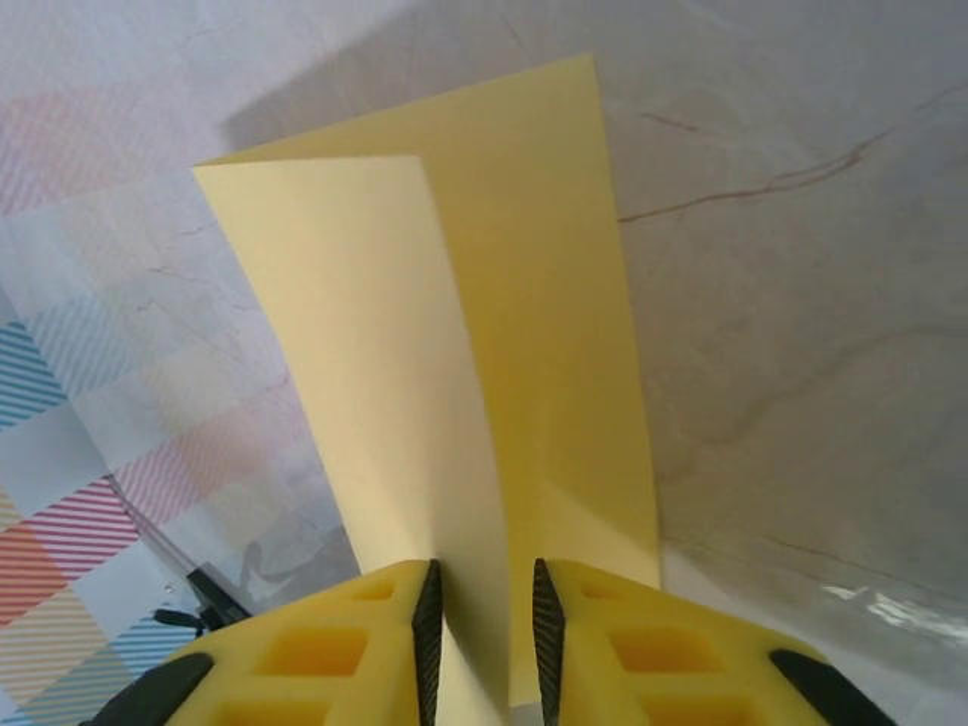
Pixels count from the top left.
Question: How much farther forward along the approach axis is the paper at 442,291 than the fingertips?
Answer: 11 millimeters

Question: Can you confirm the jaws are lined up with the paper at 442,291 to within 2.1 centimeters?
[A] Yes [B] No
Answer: [B]

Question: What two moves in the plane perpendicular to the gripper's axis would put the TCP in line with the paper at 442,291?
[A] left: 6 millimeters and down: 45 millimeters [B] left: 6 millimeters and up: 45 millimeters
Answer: [B]

